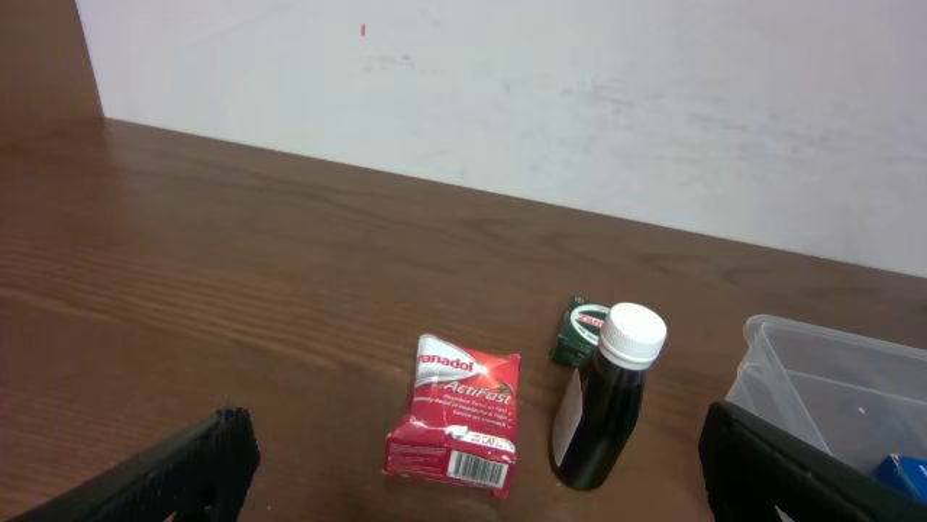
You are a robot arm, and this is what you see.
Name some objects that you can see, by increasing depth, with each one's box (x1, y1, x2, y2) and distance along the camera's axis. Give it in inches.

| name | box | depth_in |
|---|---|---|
| dark bottle | [550, 303, 666, 490] | 9.5 |
| red medicine packet | [384, 335, 520, 497] | 10.0 |
| clear plastic container | [727, 316, 927, 474] | 11.4 |
| dark green box | [550, 296, 608, 367] | 14.0 |

